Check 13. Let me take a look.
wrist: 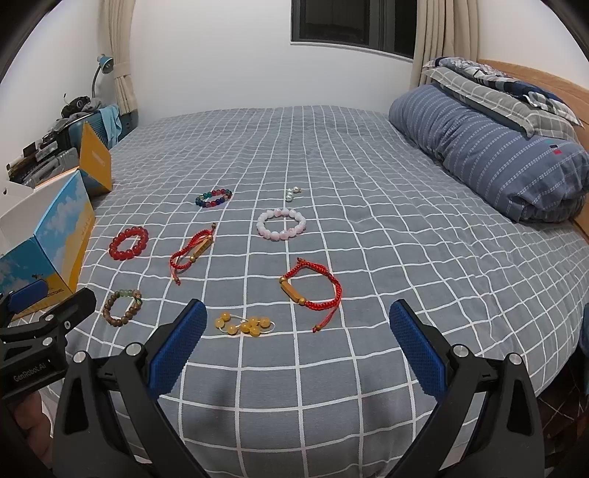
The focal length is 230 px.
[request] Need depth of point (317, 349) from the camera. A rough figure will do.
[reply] 18 cm
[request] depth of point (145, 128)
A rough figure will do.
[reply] 93 cm
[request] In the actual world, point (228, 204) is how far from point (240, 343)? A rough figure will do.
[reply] 26 cm
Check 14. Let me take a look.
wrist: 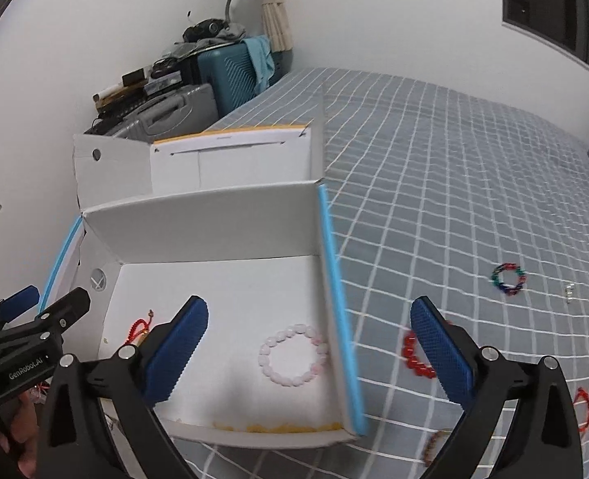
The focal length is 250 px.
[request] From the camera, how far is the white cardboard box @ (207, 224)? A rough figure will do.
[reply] 29 cm
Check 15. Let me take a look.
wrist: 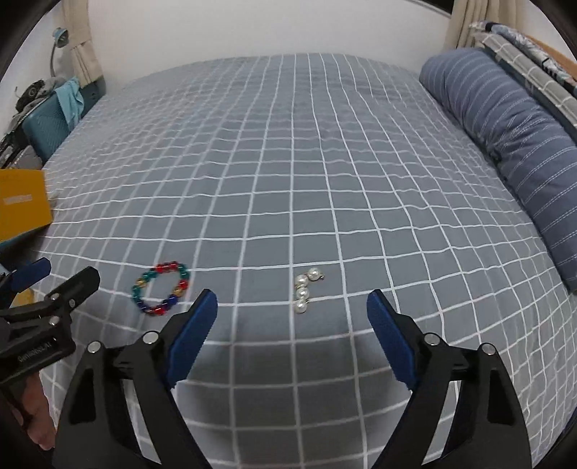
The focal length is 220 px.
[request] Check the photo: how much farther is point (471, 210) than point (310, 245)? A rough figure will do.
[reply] 4 cm
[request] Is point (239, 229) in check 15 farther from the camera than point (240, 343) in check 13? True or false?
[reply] True
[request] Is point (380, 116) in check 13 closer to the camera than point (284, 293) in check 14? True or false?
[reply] False
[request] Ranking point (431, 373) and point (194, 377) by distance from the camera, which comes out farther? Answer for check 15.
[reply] Point (194, 377)
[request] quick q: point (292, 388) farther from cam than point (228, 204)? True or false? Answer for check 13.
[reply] False
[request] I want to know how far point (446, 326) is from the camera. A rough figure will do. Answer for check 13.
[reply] 19 cm
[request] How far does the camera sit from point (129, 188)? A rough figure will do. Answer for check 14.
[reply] 39 cm
